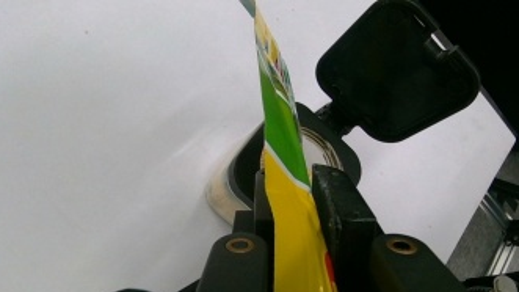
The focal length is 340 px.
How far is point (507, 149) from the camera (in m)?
0.417
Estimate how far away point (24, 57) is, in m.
0.237
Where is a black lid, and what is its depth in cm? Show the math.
Pixel: (397, 82)
Edges: (349, 30), (439, 120)
Apparent size = √((439 - 349)² + (120 - 30)²) = 127 px
Physical size ≈ 7.1 cm
Distance = focal length · physical size / apparent size = 340 · 7.1 / 127 = 19.0 cm
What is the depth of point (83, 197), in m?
0.237
